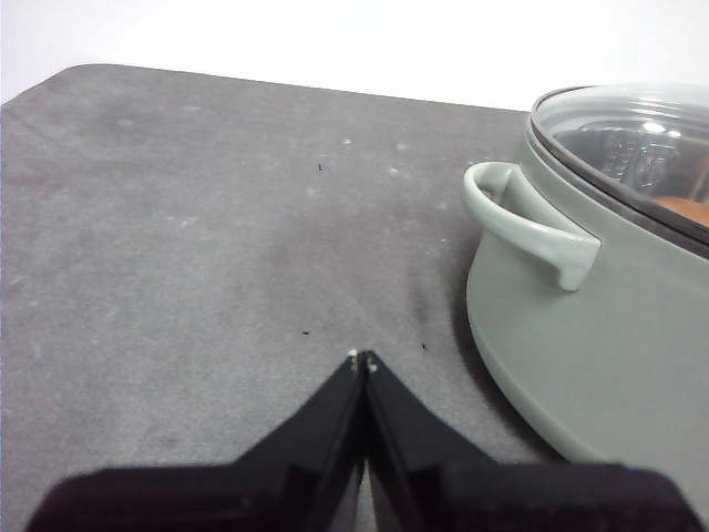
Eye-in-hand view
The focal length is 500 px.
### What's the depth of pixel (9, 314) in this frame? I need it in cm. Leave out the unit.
29.4

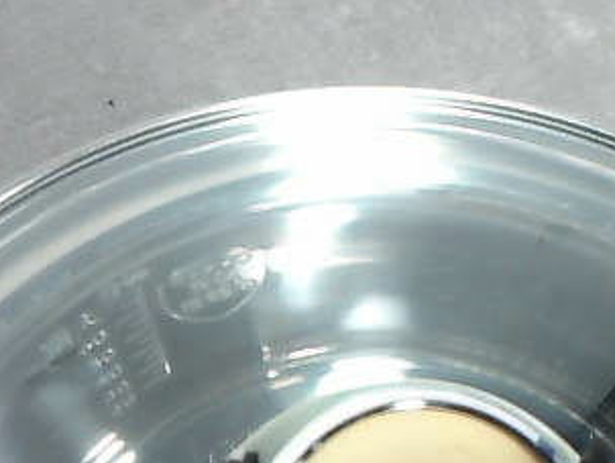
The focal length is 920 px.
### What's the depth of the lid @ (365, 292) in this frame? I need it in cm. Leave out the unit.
21.9

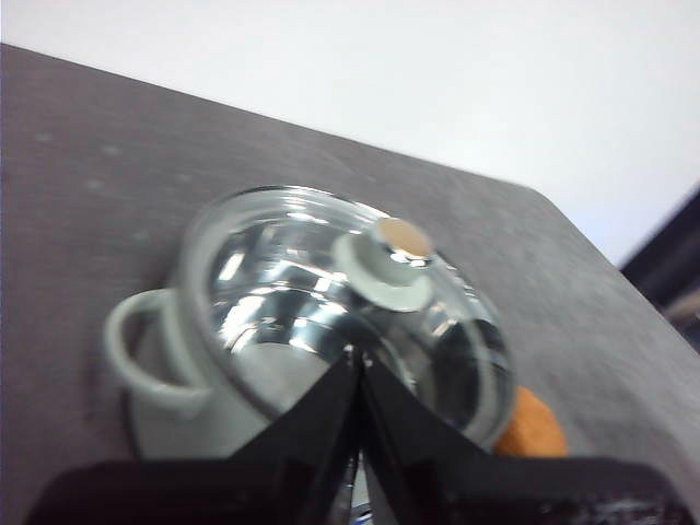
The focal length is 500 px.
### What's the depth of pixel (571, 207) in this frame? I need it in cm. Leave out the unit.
127.0

